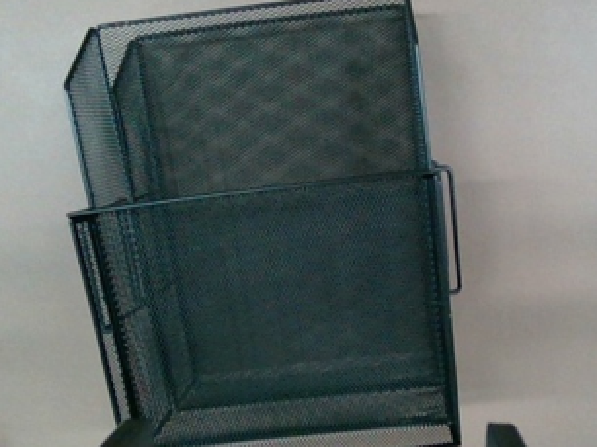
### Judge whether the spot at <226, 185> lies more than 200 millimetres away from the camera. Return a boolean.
true

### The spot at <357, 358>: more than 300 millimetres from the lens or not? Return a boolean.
true

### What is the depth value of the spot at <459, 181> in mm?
Looking through the camera, the spot at <459, 181> is about 501 millimetres away.

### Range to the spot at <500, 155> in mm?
The scene depth at the spot at <500, 155> is 492 millimetres.

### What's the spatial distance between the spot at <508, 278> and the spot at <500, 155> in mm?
From the spot at <508, 278> to the spot at <500, 155> it is 116 millimetres.

